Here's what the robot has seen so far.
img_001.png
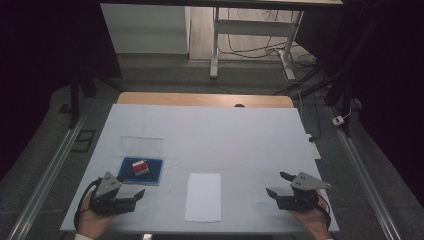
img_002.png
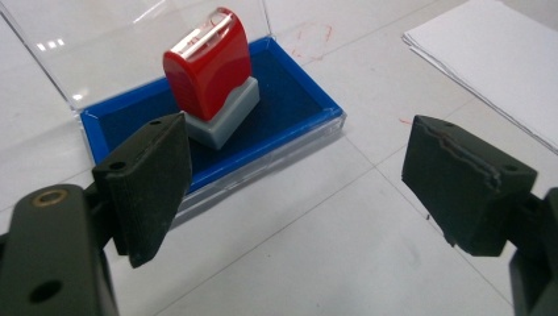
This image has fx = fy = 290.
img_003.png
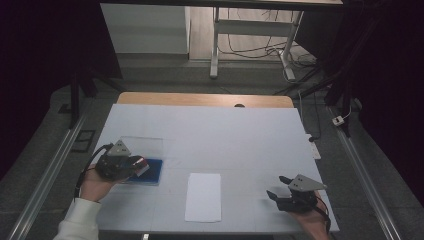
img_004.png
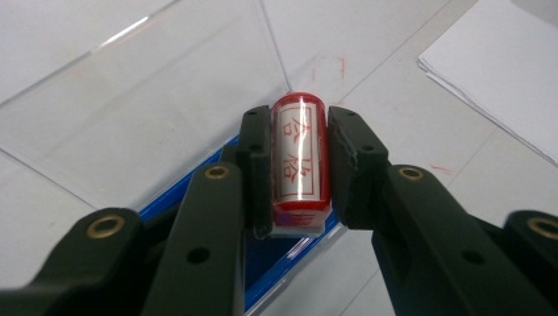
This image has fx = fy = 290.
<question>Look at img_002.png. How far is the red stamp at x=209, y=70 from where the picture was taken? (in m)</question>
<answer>0.126 metres</answer>
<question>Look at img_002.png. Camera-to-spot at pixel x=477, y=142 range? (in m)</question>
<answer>0.079 metres</answer>
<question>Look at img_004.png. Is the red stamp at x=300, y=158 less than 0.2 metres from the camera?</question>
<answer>yes</answer>
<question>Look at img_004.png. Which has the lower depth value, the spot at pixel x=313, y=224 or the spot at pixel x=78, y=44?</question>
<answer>the spot at pixel x=313, y=224</answer>
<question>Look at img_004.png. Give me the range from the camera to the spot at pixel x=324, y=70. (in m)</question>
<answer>0.222 metres</answer>
